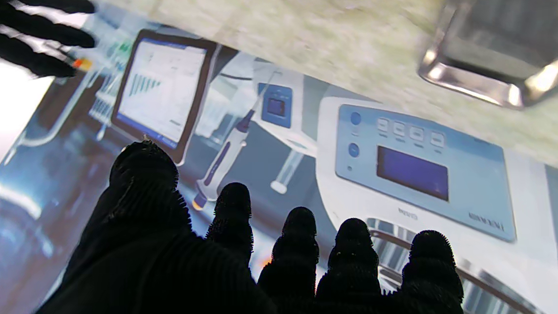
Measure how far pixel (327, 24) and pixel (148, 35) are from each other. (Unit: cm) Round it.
85
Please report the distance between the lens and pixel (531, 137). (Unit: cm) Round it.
39
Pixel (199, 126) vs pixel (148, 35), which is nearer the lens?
pixel (199, 126)
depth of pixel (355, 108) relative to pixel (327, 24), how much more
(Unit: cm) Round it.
26
